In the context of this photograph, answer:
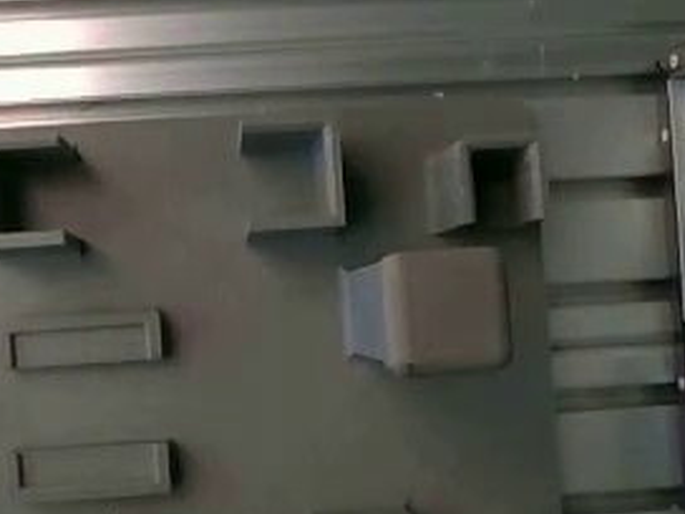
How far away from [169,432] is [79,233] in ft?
0.263

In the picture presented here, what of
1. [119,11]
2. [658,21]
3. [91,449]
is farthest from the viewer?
[658,21]

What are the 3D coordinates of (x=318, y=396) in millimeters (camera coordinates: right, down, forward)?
(-9, 51, 368)

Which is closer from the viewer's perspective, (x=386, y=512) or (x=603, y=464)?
(x=386, y=512)

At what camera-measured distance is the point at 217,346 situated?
36.3 cm

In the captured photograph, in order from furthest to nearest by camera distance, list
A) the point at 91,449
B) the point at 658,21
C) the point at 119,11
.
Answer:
the point at 658,21, the point at 119,11, the point at 91,449

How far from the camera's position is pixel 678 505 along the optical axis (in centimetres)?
39.3

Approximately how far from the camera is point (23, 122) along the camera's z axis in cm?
36.7

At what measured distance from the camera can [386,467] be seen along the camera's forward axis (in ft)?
1.215

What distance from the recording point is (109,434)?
357mm

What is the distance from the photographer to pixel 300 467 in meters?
0.366

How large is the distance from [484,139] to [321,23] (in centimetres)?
8.5

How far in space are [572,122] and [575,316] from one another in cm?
7.4

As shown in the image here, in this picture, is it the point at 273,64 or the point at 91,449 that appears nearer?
the point at 91,449

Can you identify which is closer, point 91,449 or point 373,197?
point 91,449

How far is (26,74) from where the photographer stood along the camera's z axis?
367 millimetres

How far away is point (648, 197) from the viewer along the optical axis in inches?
15.60

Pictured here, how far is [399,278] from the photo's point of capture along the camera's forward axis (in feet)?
0.769

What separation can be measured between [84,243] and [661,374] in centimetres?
22.3

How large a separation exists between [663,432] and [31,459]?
23.6cm

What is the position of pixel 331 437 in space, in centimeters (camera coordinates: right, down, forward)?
(-0.5, 6.6, 36.8)

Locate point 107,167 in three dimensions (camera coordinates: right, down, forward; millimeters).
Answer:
(-87, -33, 363)

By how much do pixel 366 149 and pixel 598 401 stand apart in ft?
0.428
